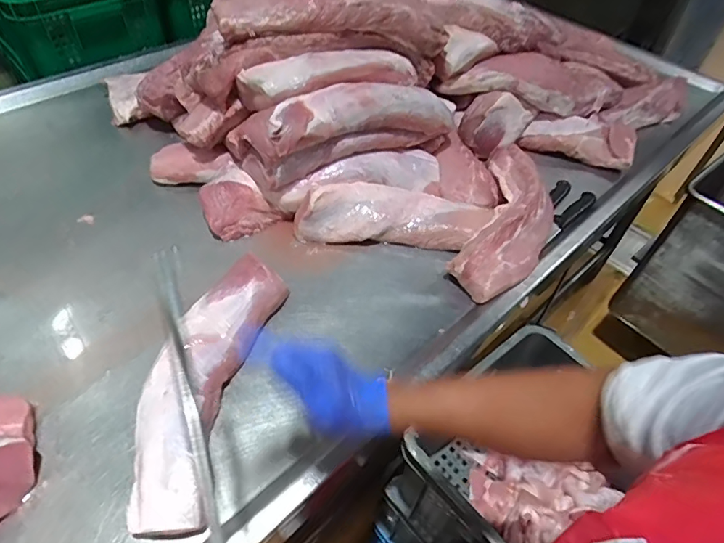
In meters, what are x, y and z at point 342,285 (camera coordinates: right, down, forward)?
(-0.035, 0.025, 0.858)

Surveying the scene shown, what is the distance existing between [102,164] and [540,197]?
2.887ft

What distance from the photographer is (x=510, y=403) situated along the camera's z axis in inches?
17.45

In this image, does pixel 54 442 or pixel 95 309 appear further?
pixel 95 309

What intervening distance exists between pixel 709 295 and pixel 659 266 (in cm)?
14.4

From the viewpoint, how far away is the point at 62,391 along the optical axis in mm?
686

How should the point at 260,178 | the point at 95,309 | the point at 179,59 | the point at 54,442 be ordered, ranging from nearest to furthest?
the point at 54,442 < the point at 95,309 < the point at 260,178 < the point at 179,59

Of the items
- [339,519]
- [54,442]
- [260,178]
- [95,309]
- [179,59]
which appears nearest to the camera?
[54,442]

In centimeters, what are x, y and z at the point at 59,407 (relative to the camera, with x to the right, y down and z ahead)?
(-41.9, 18.8, 67.1)

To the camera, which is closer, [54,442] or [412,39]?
[54,442]

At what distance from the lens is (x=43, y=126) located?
1.070 m

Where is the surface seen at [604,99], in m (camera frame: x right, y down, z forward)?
(0.572, -0.405, 1.142)

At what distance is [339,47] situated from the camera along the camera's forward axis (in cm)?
89.8

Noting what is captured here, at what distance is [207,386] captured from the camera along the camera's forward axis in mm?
662

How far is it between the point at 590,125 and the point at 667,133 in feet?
0.972

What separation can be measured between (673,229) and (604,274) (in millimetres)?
719

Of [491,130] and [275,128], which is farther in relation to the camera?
[491,130]

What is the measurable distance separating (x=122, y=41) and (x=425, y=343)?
1082 mm

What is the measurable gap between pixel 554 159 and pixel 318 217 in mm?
590

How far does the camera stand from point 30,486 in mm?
592

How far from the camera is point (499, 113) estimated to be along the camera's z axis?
3.382ft

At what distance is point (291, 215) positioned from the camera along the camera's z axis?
0.931 m

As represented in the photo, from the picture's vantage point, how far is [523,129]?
109.2 cm
